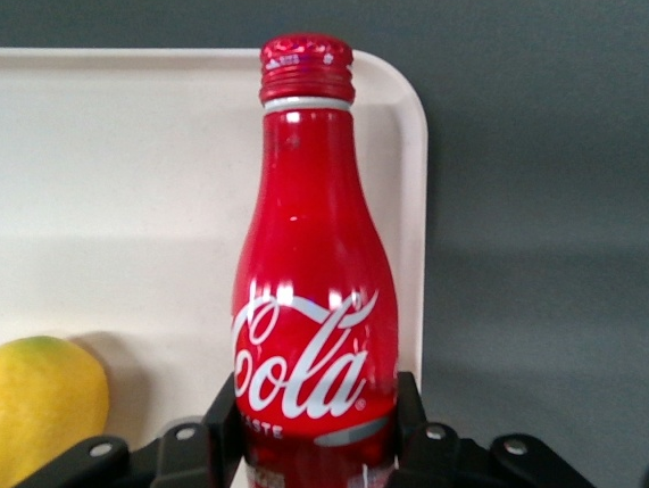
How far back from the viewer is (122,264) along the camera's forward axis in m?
0.199

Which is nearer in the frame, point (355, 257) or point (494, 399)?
point (355, 257)

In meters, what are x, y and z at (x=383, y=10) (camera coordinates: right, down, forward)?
(0.025, -0.100, 0.186)

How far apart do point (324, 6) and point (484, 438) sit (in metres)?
0.204

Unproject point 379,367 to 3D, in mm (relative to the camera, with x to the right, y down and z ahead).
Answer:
(15, 34, 119)

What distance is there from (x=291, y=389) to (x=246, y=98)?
0.130 m

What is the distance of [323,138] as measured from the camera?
0.388ft

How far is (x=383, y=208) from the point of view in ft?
0.618

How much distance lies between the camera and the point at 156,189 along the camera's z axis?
0.645ft

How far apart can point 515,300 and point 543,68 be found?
10.1 centimetres

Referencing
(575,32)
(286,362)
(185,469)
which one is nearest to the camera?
(185,469)

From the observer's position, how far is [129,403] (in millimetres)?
203

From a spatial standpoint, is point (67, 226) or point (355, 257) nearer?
point (355, 257)

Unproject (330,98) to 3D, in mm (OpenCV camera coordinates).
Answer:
(2, -40, 119)

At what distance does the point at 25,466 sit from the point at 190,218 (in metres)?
0.108

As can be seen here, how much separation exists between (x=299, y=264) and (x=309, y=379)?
30 mm

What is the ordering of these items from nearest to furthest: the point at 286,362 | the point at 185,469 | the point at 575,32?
1. the point at 185,469
2. the point at 286,362
3. the point at 575,32

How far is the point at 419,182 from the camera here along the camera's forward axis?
182 mm

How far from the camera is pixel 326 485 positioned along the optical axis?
11.7 centimetres

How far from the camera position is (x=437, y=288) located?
19.1 cm

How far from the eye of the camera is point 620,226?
0.606ft

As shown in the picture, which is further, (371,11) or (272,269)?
(371,11)

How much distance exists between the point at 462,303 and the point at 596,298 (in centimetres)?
5.9
